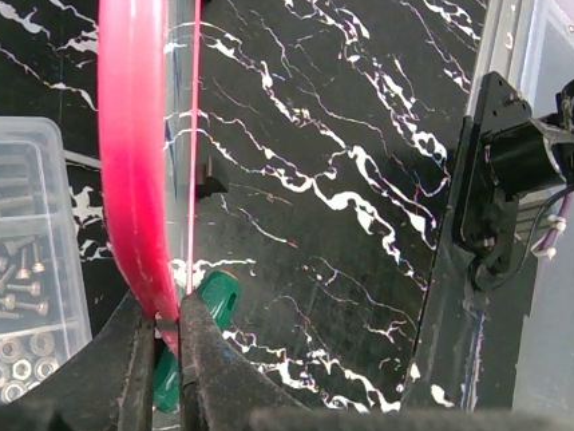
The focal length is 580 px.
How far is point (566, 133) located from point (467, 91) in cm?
11.3

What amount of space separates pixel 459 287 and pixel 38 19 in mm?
388

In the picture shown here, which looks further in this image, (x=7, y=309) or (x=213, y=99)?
(x=213, y=99)

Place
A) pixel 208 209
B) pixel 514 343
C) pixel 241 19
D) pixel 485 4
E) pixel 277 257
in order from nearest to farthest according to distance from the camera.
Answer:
1. pixel 208 209
2. pixel 277 257
3. pixel 241 19
4. pixel 514 343
5. pixel 485 4

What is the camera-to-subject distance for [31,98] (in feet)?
1.005

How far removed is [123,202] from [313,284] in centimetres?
33.0

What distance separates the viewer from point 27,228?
24.7cm

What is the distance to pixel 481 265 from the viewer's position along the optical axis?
53.6 cm

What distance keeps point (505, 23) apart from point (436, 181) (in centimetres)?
24.8

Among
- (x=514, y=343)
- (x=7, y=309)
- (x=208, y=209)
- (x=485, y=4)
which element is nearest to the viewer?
(x=7, y=309)

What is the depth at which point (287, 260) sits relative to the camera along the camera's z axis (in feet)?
1.314

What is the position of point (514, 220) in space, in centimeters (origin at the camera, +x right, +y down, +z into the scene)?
(20.2, 0.5, 57.4)

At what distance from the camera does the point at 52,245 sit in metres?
0.253

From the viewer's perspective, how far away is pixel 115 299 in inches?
12.55

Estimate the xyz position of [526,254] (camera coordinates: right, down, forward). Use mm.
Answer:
(218, 37, 588)

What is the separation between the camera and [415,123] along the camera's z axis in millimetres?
530

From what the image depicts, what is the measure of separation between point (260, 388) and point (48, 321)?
193mm

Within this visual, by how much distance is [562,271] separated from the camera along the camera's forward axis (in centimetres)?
63.1

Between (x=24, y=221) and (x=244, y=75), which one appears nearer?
(x=24, y=221)

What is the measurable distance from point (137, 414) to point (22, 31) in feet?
0.988

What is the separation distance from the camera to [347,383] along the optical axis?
0.412m

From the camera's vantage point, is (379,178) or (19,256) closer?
(19,256)

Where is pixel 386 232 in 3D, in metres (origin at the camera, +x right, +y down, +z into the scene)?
(0.074, 0.013, 0.473)
